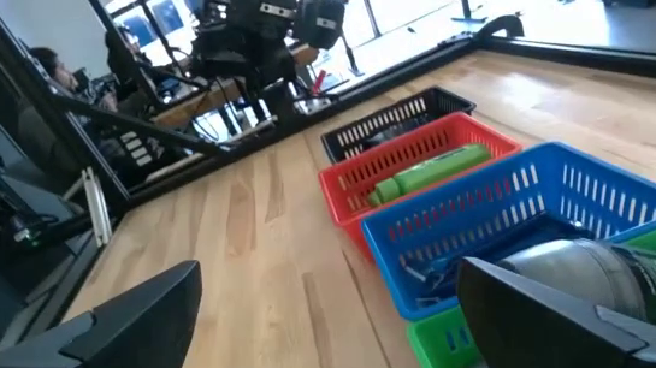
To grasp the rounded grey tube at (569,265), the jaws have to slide right.
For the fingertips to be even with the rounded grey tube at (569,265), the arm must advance 46 mm.
